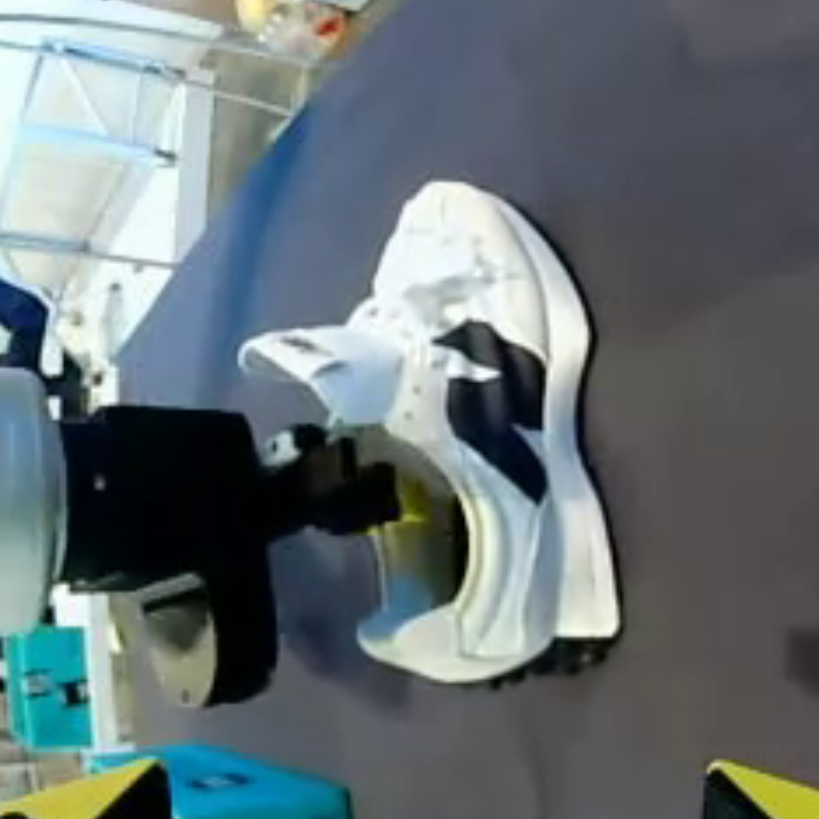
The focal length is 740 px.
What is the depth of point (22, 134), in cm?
279.0
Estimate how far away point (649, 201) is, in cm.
35.6
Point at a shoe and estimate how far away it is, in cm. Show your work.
Pixel: (463, 358)
Opposite edges: (382, 261), (547, 651)
Span in the image = √((547 − 382)² + (651 − 261)²) = 423 px
Real span ≈ 21.5 cm
Distance = focal length × real span / span in the image = 740 × 21.5 / 423 = 37.6 cm
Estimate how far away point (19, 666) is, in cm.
144.9
